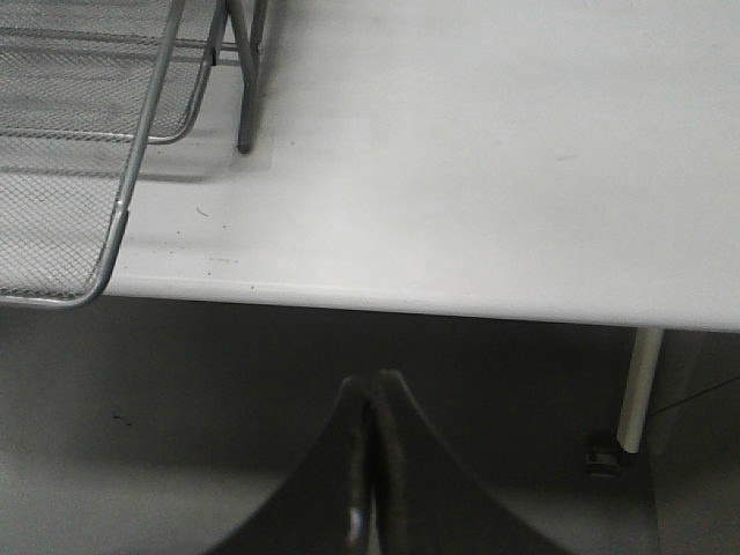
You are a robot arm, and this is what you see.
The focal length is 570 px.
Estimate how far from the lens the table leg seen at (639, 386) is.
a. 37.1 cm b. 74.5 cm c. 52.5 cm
b

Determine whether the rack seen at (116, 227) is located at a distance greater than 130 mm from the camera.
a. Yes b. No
a

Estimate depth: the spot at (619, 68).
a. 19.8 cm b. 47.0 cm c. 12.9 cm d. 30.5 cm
b

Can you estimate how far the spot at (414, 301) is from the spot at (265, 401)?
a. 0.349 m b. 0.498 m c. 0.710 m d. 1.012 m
c

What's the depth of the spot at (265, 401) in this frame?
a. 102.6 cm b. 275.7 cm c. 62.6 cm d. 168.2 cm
a

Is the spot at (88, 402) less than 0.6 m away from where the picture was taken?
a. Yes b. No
b

